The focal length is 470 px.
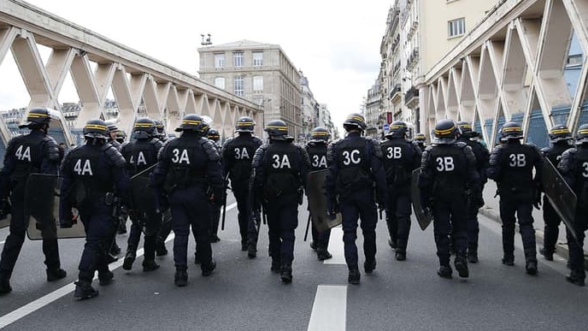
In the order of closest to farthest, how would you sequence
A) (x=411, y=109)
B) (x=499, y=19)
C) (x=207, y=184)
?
(x=207, y=184), (x=499, y=19), (x=411, y=109)

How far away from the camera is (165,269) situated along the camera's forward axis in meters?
5.97

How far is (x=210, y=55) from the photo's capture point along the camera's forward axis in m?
78.3

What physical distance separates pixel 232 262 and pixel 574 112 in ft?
39.9

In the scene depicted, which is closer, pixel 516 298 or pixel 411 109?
pixel 516 298

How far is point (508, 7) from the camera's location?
59.5 feet

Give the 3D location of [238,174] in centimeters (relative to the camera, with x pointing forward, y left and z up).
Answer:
(719, 84, -13)

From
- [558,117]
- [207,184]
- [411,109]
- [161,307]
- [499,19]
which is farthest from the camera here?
[411,109]

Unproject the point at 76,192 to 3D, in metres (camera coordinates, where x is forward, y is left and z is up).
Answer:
(5.03, 2.32, -0.29)

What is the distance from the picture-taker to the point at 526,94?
20.3m

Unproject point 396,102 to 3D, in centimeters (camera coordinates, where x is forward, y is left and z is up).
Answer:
(5882, -1261, 780)

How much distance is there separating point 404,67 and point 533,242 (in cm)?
4594

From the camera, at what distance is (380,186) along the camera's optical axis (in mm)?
5588

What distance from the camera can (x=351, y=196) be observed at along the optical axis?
555cm

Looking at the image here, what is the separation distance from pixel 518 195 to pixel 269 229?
3125 millimetres

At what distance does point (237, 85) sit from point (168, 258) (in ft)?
237

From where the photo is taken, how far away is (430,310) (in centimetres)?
424

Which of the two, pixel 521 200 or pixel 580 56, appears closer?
pixel 521 200

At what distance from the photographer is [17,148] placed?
17.3 feet

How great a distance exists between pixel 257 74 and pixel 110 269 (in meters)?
72.3

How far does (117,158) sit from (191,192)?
880 mm

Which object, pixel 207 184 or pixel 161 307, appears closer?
pixel 161 307

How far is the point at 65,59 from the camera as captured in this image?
18.2 meters
